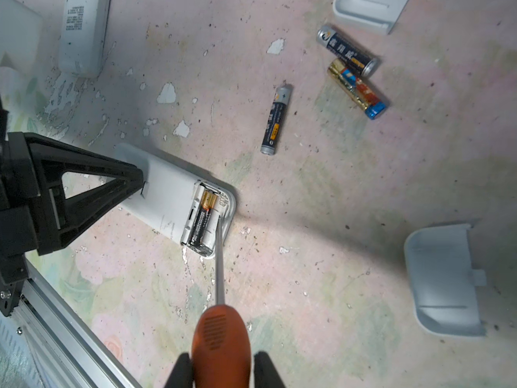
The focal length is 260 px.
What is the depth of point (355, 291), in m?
0.170
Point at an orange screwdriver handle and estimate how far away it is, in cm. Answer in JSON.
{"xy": [220, 353], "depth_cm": 8.4}
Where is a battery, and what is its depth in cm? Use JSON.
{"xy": [354, 57], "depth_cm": 15.9}
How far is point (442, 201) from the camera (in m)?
0.149
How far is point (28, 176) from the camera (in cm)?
15.8
